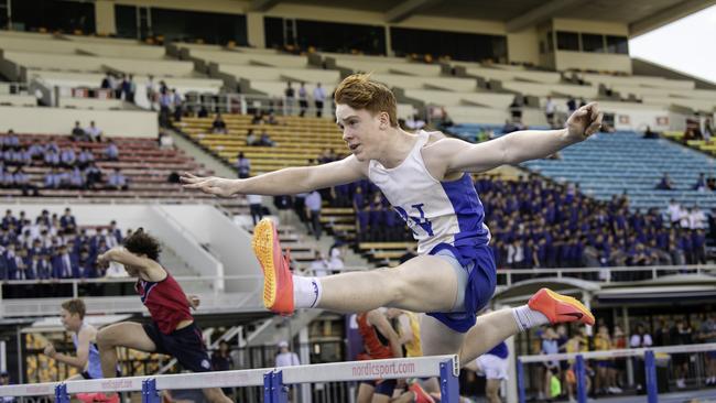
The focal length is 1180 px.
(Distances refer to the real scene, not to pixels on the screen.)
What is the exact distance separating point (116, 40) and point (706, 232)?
23211 mm

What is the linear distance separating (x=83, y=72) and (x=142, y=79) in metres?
2.00

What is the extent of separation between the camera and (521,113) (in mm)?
44281

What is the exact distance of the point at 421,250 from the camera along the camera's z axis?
702 centimetres

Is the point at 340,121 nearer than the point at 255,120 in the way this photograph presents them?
Yes

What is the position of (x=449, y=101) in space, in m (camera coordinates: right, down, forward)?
(3.53, -3.83, 45.34)

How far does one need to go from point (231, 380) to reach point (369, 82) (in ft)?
6.76

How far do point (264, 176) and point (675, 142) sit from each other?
128ft

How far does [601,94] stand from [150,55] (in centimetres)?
1912

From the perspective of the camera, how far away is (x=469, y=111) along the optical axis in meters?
43.7

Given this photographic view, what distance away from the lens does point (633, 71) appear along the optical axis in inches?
2347

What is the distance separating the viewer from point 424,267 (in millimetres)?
6516

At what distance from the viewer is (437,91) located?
4600cm

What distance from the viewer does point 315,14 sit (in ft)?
169

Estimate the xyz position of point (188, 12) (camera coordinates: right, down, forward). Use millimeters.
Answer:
(-6954, -7770, 48562)

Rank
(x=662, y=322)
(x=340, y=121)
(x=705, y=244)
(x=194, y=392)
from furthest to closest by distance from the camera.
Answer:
(x=705, y=244) > (x=662, y=322) > (x=194, y=392) > (x=340, y=121)

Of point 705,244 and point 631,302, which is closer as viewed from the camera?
point 631,302

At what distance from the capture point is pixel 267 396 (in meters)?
7.05

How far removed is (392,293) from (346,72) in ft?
136

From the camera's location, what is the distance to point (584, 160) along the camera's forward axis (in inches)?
1592

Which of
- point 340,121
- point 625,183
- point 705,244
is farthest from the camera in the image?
point 625,183

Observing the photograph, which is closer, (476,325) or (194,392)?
(476,325)

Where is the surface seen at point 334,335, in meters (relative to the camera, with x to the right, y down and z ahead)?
(-0.49, 2.77, 24.42)
